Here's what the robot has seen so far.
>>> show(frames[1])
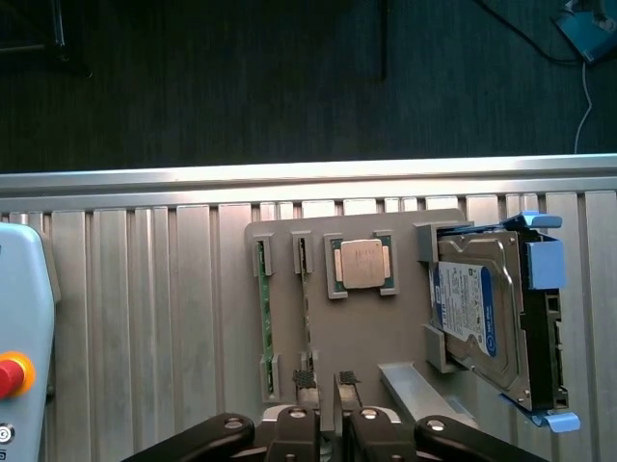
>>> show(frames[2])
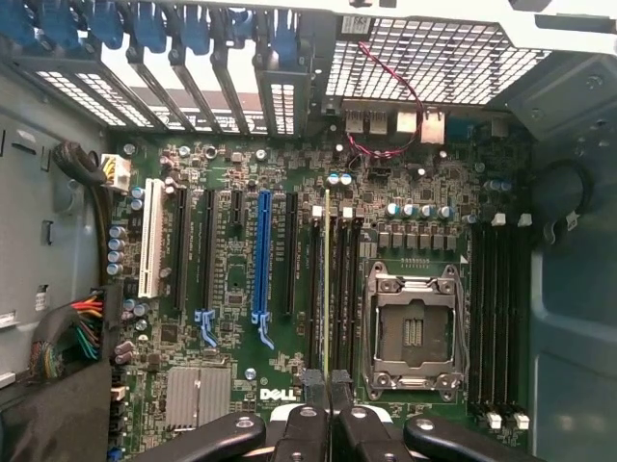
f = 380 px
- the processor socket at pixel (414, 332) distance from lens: 11 in
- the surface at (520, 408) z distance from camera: 11 in
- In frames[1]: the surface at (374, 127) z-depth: 48 in
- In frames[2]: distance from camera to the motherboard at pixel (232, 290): 11 in
